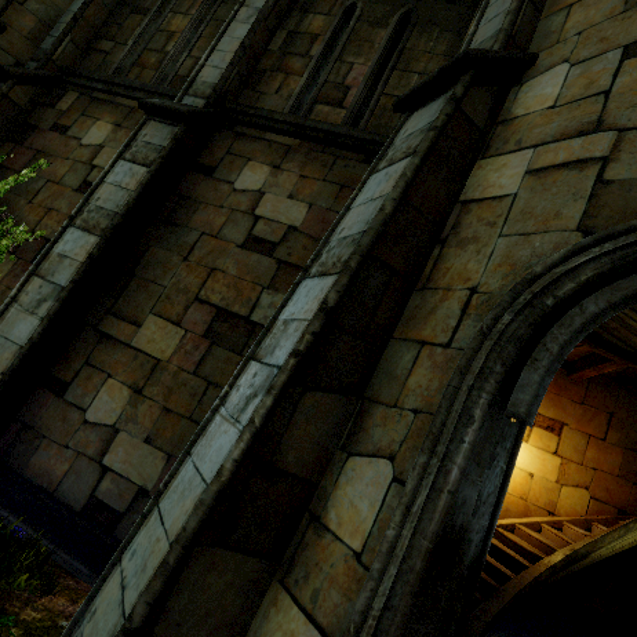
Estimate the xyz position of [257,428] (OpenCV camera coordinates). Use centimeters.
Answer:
(-36, 65, 273)

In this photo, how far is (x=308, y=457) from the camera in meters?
3.02

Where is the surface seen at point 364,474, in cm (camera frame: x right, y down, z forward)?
(30, 98, 282)

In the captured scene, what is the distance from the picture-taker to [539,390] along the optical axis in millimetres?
2557

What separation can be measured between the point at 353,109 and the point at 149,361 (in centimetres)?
449

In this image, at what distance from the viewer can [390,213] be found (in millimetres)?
3128

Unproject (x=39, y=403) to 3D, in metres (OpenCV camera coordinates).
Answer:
(-3.33, 1.00, 5.58)

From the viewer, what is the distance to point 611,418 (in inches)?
383

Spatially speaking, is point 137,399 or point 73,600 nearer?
point 73,600

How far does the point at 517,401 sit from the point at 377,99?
5.23m

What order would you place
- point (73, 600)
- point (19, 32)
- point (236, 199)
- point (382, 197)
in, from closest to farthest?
point (382, 197)
point (73, 600)
point (236, 199)
point (19, 32)

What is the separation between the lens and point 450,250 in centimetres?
332

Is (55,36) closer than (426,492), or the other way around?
(426,492)

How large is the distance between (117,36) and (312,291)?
793 centimetres

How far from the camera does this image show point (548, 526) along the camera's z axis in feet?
29.7

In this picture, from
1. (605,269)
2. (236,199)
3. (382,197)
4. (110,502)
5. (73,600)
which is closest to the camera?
(605,269)

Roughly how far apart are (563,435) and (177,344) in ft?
29.1

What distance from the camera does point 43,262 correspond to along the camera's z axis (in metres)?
5.76

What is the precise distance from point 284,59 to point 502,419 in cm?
672

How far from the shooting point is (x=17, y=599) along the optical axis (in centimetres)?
366

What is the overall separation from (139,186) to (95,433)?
10.2 feet

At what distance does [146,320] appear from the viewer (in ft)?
18.7

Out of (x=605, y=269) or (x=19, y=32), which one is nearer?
(x=605, y=269)
